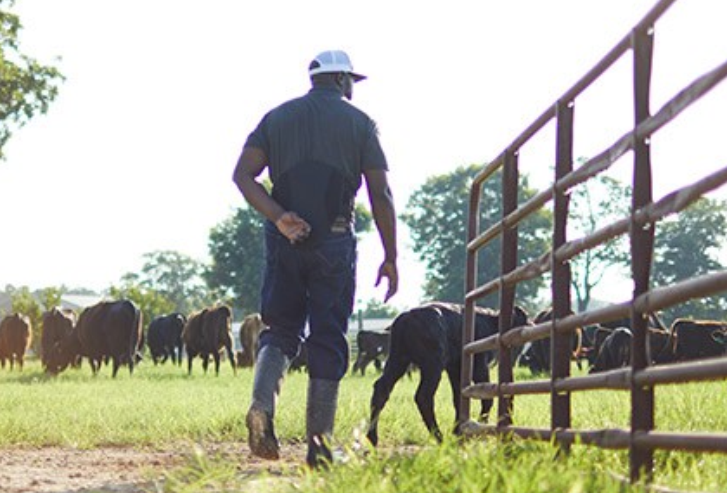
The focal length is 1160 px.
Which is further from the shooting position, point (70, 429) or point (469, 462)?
point (70, 429)

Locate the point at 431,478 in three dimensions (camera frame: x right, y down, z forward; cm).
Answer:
(26, 90, 452)

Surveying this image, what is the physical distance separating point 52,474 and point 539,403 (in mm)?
8208

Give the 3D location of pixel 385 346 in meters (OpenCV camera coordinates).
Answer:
(0.81, 3.78, 43.89)

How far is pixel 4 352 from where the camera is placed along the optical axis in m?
39.7

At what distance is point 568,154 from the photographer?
21.4 feet

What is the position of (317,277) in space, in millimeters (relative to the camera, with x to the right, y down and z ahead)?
(-265, 180, 6705)

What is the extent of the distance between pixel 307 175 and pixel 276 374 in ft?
3.78

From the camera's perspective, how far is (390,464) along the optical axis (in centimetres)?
503

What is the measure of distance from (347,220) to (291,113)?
2.31ft

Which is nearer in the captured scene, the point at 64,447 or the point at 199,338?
the point at 64,447

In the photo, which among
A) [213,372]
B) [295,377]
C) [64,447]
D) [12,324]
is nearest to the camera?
[64,447]

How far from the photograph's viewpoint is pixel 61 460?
7.62 m

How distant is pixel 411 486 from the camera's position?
421cm

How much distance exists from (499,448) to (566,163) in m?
1.76

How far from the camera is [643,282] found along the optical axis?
16.3 ft

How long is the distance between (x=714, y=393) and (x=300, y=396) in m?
5.35

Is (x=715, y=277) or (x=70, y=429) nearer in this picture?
(x=715, y=277)

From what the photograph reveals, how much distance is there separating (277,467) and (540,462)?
76.7 inches

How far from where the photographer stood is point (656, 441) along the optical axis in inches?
173

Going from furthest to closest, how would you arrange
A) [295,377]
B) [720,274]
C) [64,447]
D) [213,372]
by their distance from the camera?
[213,372] > [295,377] > [64,447] > [720,274]

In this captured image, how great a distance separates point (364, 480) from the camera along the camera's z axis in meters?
4.34

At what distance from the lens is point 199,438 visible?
949cm
